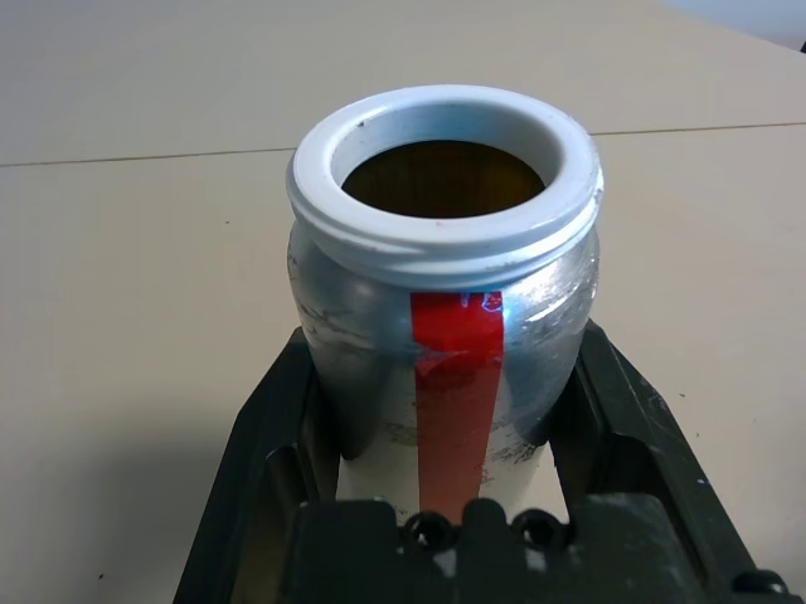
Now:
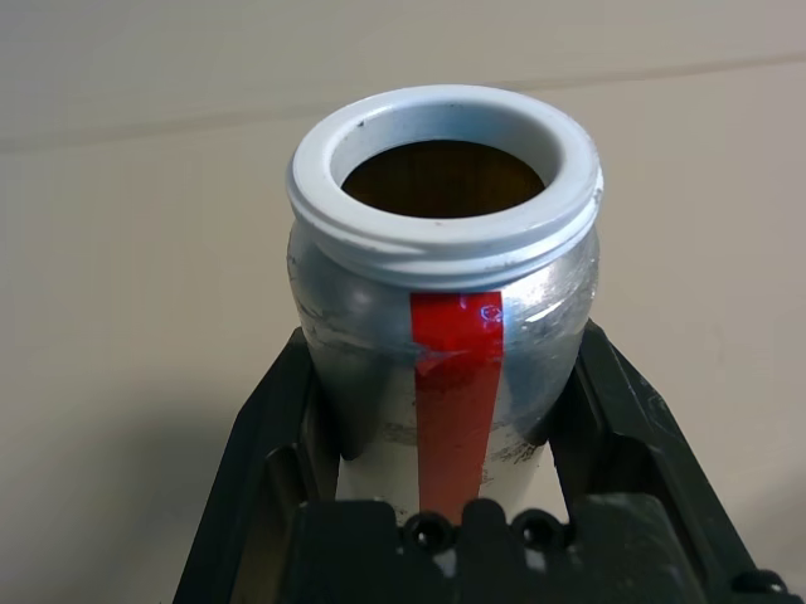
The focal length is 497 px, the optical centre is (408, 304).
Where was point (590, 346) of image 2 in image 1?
on the gripper
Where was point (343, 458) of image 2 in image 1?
on the gripper
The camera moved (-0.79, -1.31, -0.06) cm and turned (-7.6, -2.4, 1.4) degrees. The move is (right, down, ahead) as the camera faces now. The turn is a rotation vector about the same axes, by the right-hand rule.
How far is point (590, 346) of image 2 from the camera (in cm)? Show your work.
In image 1: it moves with the camera, so can't triangulate
Estimated depth ≈ 9.3 cm
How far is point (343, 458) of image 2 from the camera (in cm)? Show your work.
In image 1: it moves with the camera, so can't triangulate
Estimated depth ≈ 10.7 cm
